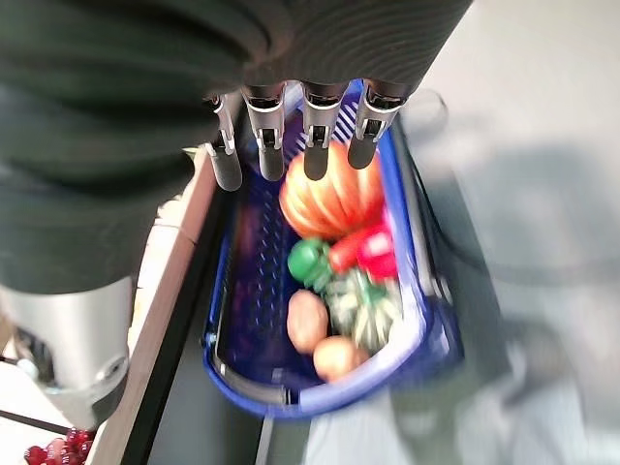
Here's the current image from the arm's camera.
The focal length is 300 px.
**From the camera's point of view, is the point at column 155, row 298 more than 90 centimeters away?
(a) Yes (b) No**
(b) No

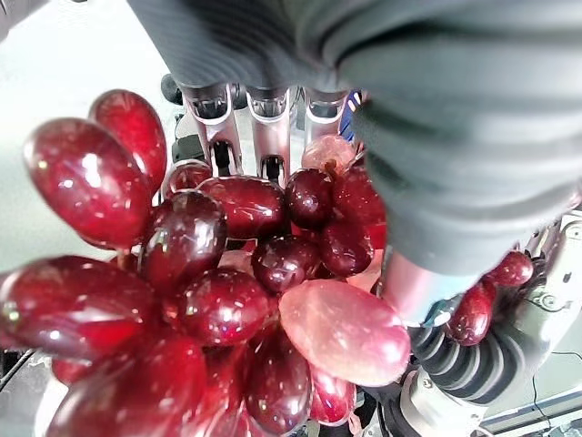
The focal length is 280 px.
**From the camera's point of view, is the point at column 442, row 204 more than 10 centimeters away?
(a) No (b) Yes**
(a) No

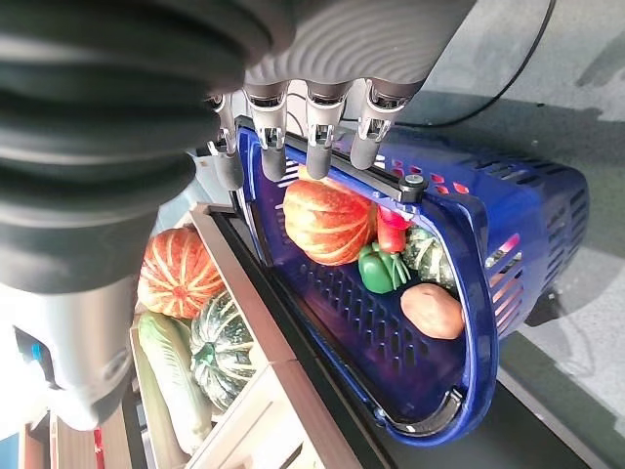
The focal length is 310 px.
**From the camera's point of view, is the point at column 245, row 203 more than 30 centimeters away?
(a) No (b) Yes**
(b) Yes

